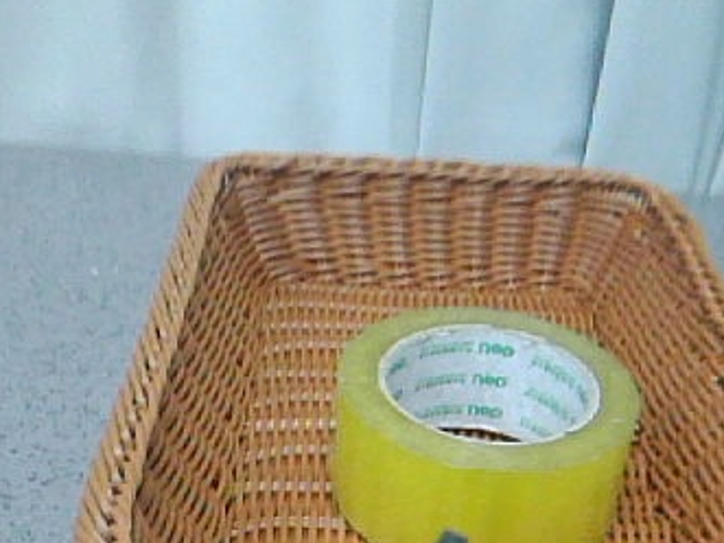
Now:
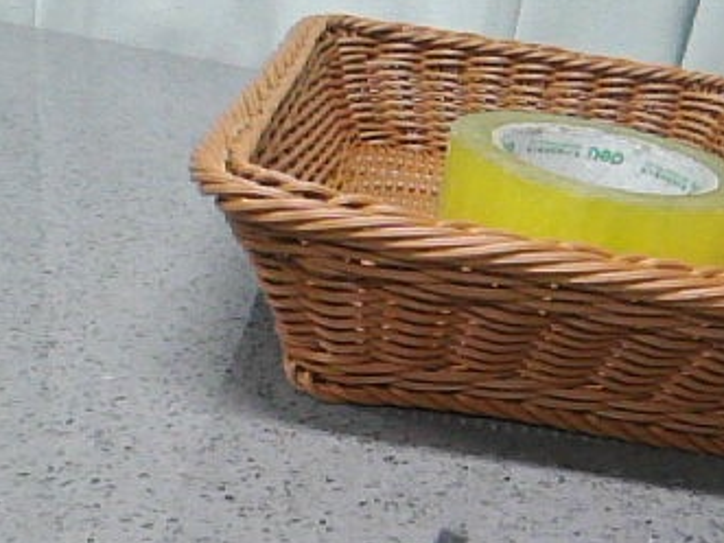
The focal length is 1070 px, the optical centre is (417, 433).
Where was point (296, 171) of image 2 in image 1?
[196, 410]
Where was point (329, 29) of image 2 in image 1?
[226, 176]
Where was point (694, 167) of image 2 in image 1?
[579, 366]
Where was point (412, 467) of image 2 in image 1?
out of view
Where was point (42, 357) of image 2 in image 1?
out of view
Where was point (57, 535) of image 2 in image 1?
out of view
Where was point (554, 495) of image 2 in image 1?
out of view
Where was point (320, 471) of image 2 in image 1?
out of view
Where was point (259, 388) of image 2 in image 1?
out of view
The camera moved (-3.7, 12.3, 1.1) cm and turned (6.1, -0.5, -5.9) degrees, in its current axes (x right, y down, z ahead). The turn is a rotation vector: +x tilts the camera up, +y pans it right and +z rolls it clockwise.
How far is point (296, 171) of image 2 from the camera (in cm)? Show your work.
Same point in image 1: (196, 410)
Lens distortion: small
Corrected for the turn = (196, 410) rotated by (-6.1, 0.5, 5.9) degrees = (203, 502)
Parallax in y = 502 - 171 = 331 px
Pixels from centre = 502 - 433 = 69 px
Depth = (focal length * move down - pixels from centre * move ahead) / parallax = (1070 * 12.3 - 69 * 1.1) / 331 = (13161 - 75.9) / 331 = 13085.1 / 331 = 39.5 cm
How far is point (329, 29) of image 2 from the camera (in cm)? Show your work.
Same point in image 1: (226, 176)
Lens distortion: small
Corrected for the turn = (226, 176) rotated by (-6.1, 0.5, 5.9) degrees = (260, 277)
Parallax in y = 277 - 29 = 248 px
Pixels from centre = 277 - 433 = -156 px
Depth = (focal length * move down - pixels from centre * move ahead) / parallax = (1070 * 12.3 - (-156) * 1.1) / 248 = (13161 - (-171.6)) / 248 = 13332.6 / 248 = 53.8 cm
